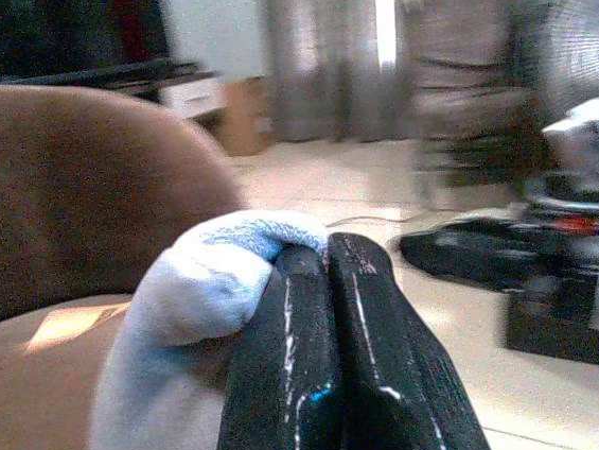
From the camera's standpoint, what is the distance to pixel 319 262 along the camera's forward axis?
0.084 meters

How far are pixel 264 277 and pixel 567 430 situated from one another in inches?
35.92

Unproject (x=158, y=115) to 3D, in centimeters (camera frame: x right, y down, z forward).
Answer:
(-21.4, -16.7, 64.8)

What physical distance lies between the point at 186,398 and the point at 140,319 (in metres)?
0.020

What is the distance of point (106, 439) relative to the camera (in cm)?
10.0

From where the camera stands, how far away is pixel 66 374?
475mm

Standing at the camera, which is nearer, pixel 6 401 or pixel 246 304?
pixel 246 304

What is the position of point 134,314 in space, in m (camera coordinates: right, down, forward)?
(-0.038, 0.020, 0.098)

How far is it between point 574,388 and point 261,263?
3.223ft

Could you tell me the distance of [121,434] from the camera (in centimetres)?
9.8

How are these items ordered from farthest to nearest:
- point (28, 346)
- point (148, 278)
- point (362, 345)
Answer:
point (28, 346)
point (148, 278)
point (362, 345)

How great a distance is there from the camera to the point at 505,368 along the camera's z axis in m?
0.914

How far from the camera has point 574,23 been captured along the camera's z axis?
793 mm

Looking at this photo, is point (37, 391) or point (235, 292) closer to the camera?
point (235, 292)

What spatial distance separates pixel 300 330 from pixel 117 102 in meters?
0.701

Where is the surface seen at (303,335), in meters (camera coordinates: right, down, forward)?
(0.001, 0.016, 0.064)

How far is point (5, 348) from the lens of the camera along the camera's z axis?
545mm

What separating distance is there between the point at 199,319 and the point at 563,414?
0.939 m

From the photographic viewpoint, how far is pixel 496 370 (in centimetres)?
90.9

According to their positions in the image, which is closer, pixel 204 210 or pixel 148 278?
pixel 148 278

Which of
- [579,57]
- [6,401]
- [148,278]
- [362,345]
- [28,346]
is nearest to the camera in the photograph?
[362,345]

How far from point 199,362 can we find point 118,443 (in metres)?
0.028

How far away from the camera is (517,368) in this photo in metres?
0.911
